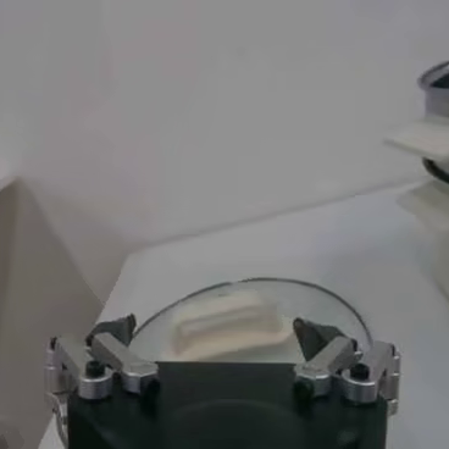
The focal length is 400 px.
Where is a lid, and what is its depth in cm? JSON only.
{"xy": [229, 323], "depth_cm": 40.3}
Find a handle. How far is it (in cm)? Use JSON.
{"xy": [444, 139], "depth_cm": 27.3}
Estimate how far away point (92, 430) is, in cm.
12.6
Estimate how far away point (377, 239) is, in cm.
55.1
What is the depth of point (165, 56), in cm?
64.4
